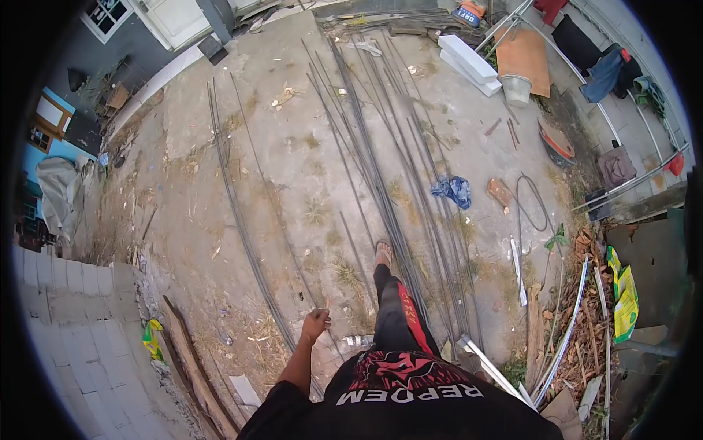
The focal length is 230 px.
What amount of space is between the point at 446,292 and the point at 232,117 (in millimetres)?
2058

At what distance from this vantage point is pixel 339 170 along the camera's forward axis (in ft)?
4.579

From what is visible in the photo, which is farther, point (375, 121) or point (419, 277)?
point (375, 121)

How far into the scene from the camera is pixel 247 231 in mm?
1405

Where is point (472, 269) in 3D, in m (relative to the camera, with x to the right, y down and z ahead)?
(0.723, 0.292, 1.268)

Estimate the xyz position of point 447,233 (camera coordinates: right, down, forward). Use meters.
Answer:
(0.554, 0.060, 1.318)

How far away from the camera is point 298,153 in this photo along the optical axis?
1.436 meters

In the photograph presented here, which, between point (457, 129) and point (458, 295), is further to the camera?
point (457, 129)

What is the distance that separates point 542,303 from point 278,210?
207.3 centimetres

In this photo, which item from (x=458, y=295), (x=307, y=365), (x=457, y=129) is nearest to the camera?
(x=307, y=365)

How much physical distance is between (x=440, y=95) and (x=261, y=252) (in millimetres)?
1695

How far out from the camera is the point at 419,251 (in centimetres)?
132.0

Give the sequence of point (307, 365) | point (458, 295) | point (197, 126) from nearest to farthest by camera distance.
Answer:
point (307, 365), point (458, 295), point (197, 126)

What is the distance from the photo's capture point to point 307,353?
1.698 ft

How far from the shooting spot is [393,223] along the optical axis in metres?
1.354

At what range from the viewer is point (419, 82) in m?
1.419

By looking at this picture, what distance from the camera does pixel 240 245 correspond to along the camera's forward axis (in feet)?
4.617

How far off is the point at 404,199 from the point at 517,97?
4.087 feet

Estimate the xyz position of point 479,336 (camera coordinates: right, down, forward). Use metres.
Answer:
(0.807, 0.750, 1.202)

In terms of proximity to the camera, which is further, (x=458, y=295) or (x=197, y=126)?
(x=197, y=126)

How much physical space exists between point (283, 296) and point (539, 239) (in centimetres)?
182.2

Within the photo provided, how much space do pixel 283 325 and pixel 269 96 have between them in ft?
5.568

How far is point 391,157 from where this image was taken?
1393mm
